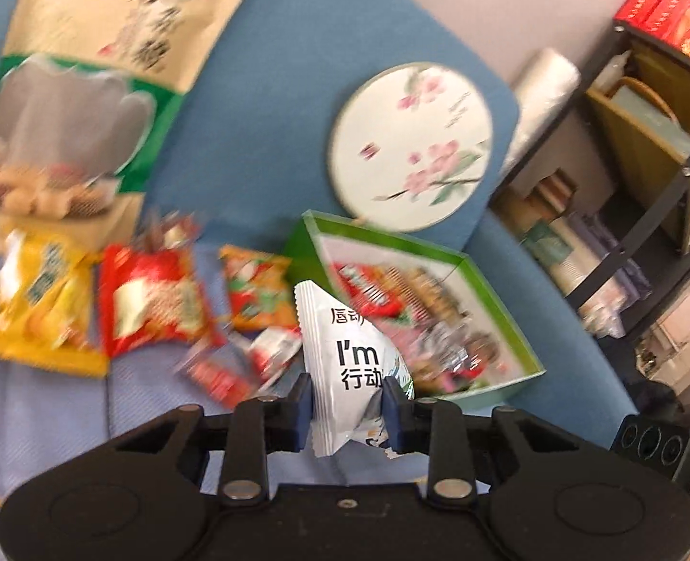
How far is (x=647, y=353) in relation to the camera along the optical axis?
1.557 m

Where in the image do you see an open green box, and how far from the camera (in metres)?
(506, 384), 0.322 metres

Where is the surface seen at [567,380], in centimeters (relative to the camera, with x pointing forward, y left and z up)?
(37.4, -27.9, -12.1)

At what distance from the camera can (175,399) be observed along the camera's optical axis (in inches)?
8.14

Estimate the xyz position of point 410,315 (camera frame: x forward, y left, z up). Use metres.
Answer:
(0.378, -0.070, -0.037)

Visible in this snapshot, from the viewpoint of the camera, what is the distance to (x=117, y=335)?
0.198m

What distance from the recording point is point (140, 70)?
7.43 inches

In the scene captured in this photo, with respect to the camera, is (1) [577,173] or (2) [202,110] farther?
(1) [577,173]

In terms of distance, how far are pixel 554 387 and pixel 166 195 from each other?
19.16 inches

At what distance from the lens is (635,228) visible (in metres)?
0.408

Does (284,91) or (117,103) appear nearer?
(117,103)

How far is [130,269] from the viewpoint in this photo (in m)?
0.211

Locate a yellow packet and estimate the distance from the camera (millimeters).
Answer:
(44, 307), 149 millimeters

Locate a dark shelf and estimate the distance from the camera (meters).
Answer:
[646, 218], 0.392 meters

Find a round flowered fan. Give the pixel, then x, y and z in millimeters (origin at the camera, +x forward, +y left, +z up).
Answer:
(410, 143), at (360, -69, 146)

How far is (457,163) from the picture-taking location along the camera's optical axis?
39.4cm

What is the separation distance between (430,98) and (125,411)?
1.249 feet

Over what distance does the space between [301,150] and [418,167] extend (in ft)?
0.435

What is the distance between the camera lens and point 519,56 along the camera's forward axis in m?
0.455

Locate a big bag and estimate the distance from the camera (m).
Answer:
[83, 115], 0.176 m

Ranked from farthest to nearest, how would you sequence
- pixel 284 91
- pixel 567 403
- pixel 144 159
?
pixel 567 403, pixel 284 91, pixel 144 159

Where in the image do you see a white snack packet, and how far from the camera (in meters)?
(352,355), 0.147 meters

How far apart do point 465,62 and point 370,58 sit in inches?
5.88
